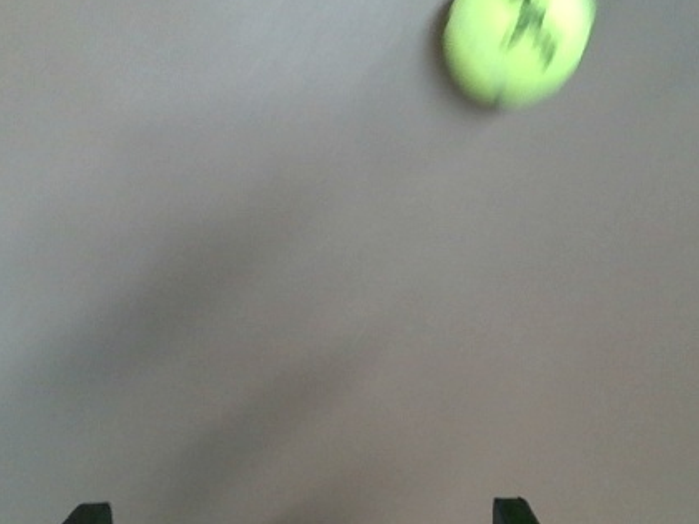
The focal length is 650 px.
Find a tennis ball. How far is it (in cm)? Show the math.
Location: (521, 12)
Edge pixels: (451, 4), (586, 42)
Size in the image = √((586 - 451)² + (42 - 4)²) = 140 px
Real size ≈ 6.6 cm
Distance from the camera = focal length × real size / size in the image = 650 × 6.6 / 140 = 30.6 cm
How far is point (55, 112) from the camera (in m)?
0.327
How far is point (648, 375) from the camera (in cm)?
41.6
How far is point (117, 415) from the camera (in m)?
0.378
